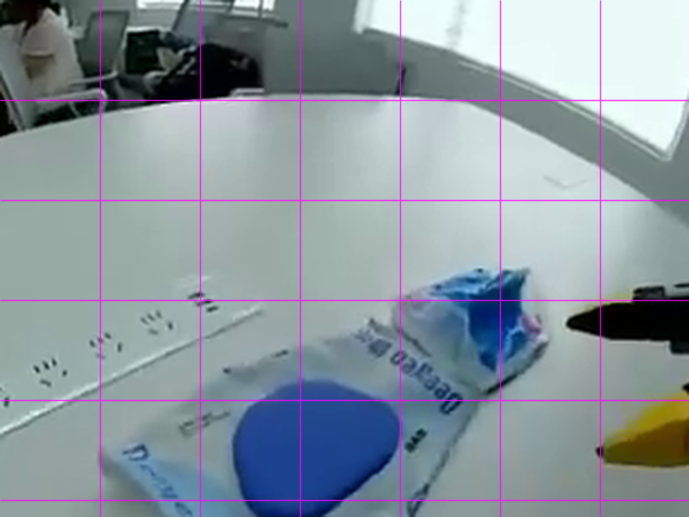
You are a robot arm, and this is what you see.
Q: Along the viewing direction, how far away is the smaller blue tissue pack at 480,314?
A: 0.370 metres.
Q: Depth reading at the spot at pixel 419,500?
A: 0.245 metres.
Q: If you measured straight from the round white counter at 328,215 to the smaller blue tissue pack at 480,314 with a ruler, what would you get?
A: 0.228 metres.
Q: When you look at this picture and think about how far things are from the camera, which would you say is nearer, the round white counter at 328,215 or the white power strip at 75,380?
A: The white power strip.
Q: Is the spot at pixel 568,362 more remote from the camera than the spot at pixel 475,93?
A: No.
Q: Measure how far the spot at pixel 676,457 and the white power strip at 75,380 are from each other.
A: 0.334 metres.
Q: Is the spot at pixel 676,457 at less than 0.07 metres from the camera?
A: No.
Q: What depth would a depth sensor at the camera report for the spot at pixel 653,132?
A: 1.777 metres.
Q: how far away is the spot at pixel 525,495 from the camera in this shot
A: 0.268 metres.
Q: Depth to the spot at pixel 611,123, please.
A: 1.910 metres.
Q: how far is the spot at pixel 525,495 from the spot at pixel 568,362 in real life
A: 0.174 metres.
